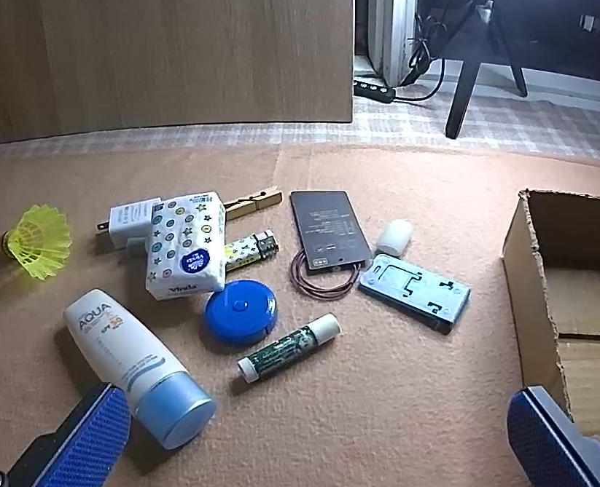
Q: which of the spot at (259, 407) and the spot at (354, 297) does the camera see from farther away
A: The spot at (354, 297).
Q: Distance of the spot at (418, 183) from camera < 300 mm? Write 1 for yes and 0 for no.
A: 0
Q: What's the z-distance of the spot at (508, 460) from the camera, in mm?
A: 225 mm.
Q: please estimate depth for the spot at (20, 36)
In mm, please.
A: 459 mm.
Q: How far is the spot at (336, 30) from where the picture was taken, in mm?
A: 443 mm.
Q: Distance of the spot at (589, 313) from the lens, in mm?
A: 286 mm.
